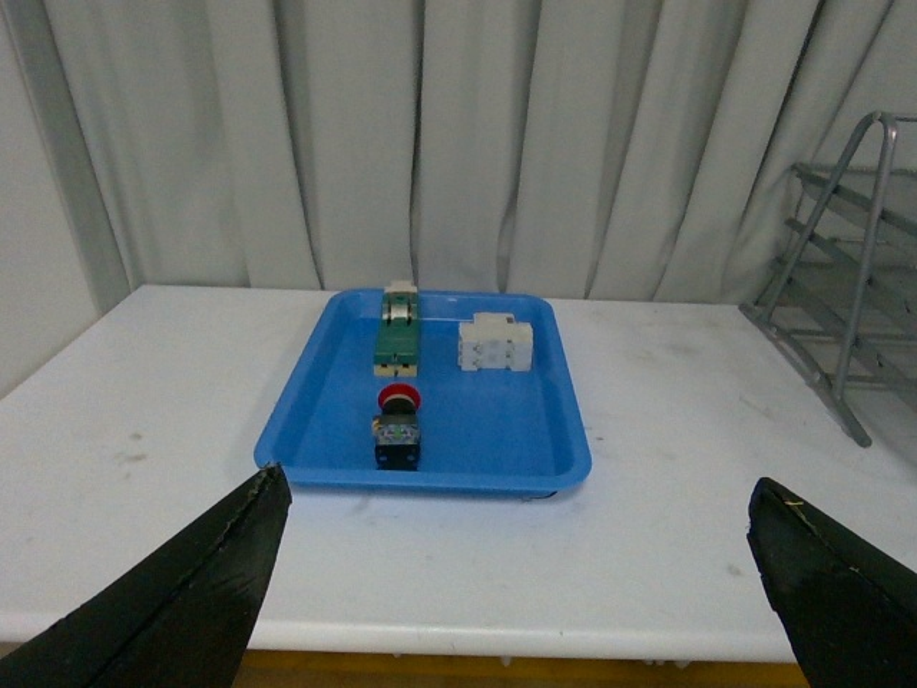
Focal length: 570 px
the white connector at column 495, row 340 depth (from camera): 59.1 cm.
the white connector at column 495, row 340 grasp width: 7.4 cm.
